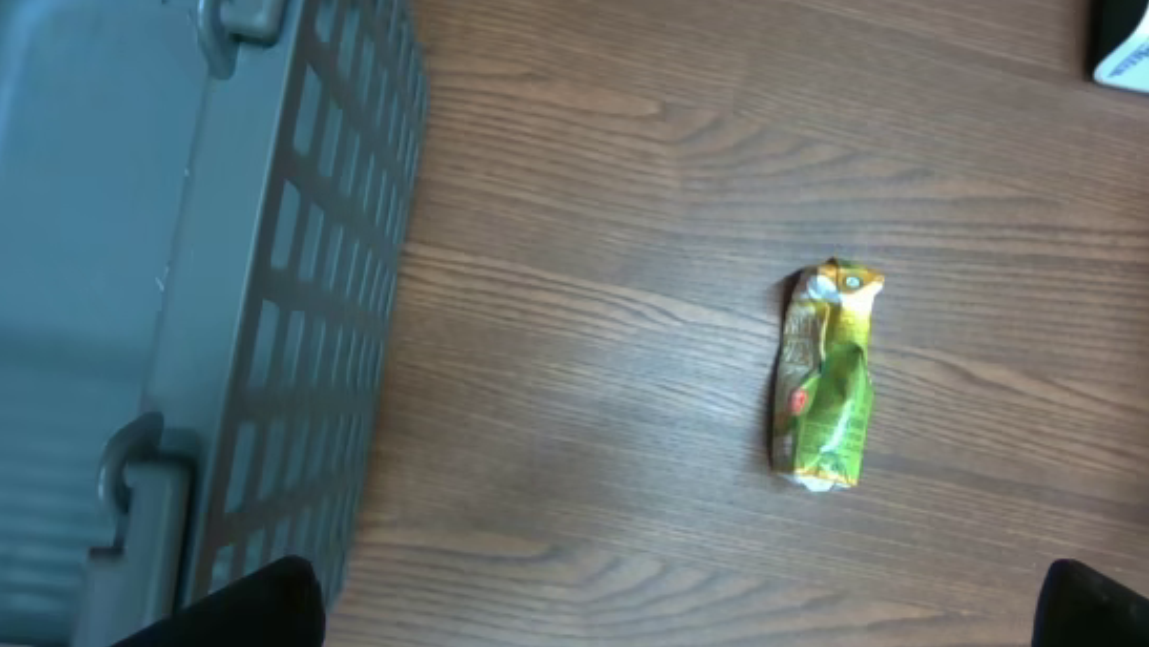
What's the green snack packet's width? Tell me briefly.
Probably around 0.056 metres.
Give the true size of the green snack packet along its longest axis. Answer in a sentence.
That's around 0.137 metres.
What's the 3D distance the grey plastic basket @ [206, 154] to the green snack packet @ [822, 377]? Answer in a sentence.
It's about 0.309 metres.
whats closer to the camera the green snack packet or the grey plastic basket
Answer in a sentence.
Pretty sure it's the grey plastic basket.
